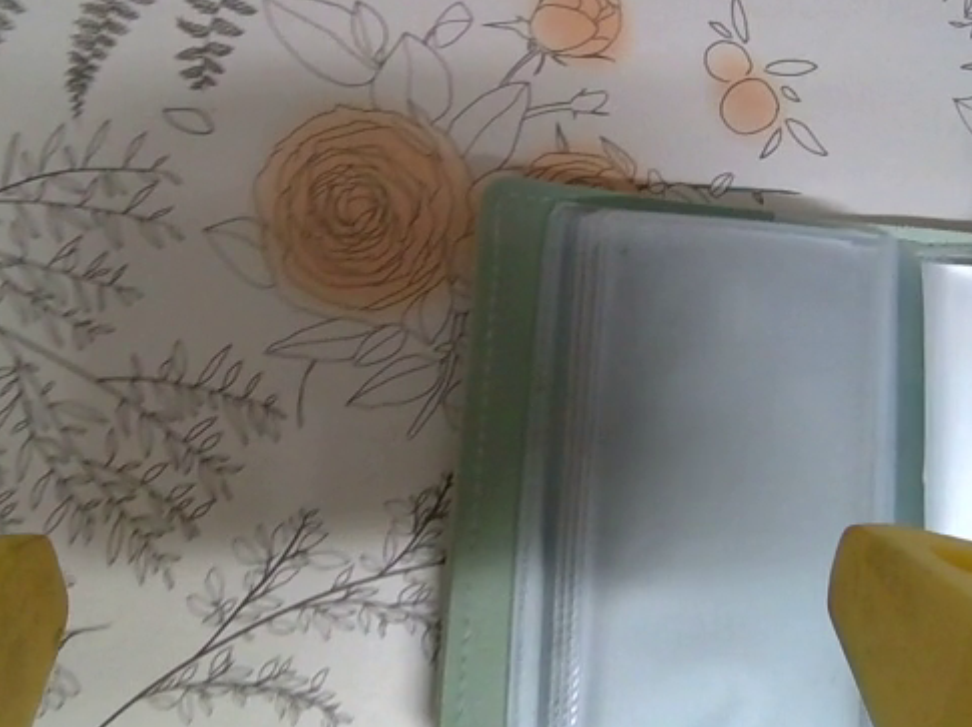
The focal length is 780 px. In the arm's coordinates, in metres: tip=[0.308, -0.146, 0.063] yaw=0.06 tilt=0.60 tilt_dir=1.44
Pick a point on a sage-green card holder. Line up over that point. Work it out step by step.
Sage-green card holder: pixel (696, 379)
Where the gripper would land: (412, 506)
Error right in the picture ≈ 0.052 m
Error up in the picture ≈ 0.022 m
Picture right, in the arm's axes = (cos(yaw), sin(yaw)) = (cos(0.06), sin(0.06)) = (0.998, 0.060)
Picture up, in the arm's axes = (-sin(yaw), cos(yaw)) = (-0.060, 0.998)
Move = error right × picture right + error up × picture up = 0.052 × (0.998, 0.060) + 0.022 × (-0.060, 0.998) = (0.051, 0.025) m
Target = tip + move = (0.308, -0.146) + (0.051, 0.025) = (0.359, -0.121) m
Distance to move = √(0.051² + 0.025²) = 0.057 m
Lined up already (within 0.02 m)? 0.057 ≥ 0.02, so no
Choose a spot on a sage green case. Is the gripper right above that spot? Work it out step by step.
Sage green case: pixel (528, 217)
Where the gripper would land: (412, 506)
Error right in the picture ≈ 0.021 m
Error up in the picture ≈ 0.053 m
Picture right, in the arm's axes = (cos(yaw), sin(yaw)) = (cos(0.06), sin(0.06)) = (0.998, 0.060)
Picture up, in the arm's axes = (-sin(yaw), cos(yaw)) = (-0.060, 0.998)
Move = error right × picture right + error up × picture up = 0.021 × (0.998, 0.060) + 0.053 × (-0.060, 0.998) = (0.018, 0.054) m
Target = tip + move = (0.308, -0.146) + (0.018, 0.054) = (0.326, -0.092) m
Distance to move = √(0.018² + 0.054²) = 0.057 m
Lined up (within 0.02 m)? 0.057 ≥ 0.02, so no
